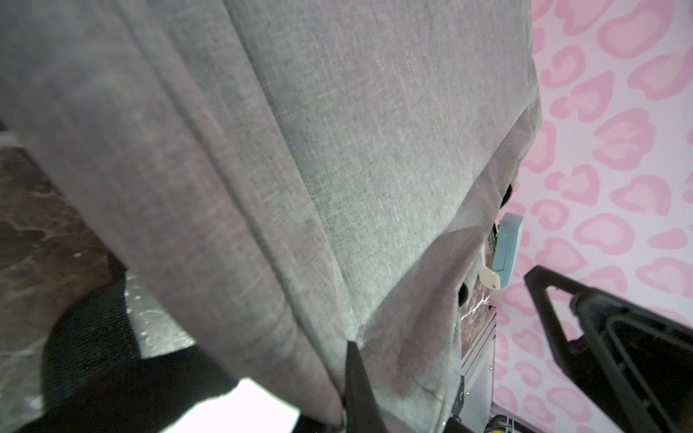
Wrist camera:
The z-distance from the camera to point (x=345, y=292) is 11.0 centimeters.
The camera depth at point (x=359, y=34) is 10.3 centimeters.
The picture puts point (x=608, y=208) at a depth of 43.0 centimeters.
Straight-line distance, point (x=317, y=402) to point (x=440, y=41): 17.8 centimeters.
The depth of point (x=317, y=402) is 6.5 centimeters.
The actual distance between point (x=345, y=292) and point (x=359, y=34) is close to 10.5 centimeters.
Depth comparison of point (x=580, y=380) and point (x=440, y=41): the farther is point (x=580, y=380).
